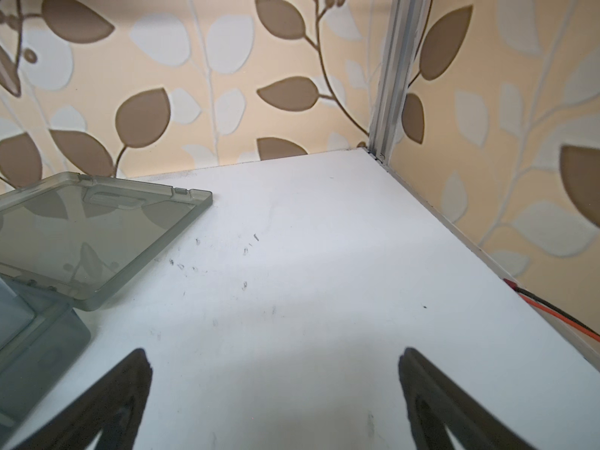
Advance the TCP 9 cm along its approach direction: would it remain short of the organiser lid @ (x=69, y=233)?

Yes.

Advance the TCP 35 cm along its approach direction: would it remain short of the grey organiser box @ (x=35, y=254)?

No.

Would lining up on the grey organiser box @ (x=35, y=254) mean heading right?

No.

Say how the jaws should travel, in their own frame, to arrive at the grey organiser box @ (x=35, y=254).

Left: 27.5 cm / down: 7.8 cm / forward: 18.4 cm.

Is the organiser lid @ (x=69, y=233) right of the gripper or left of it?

Left.

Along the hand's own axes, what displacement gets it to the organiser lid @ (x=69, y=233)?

Left: 25.8 cm / down: 7.2 cm / forward: 21.9 cm.

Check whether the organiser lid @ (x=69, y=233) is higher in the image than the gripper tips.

Yes.

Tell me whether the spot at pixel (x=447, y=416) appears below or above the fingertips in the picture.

Below.

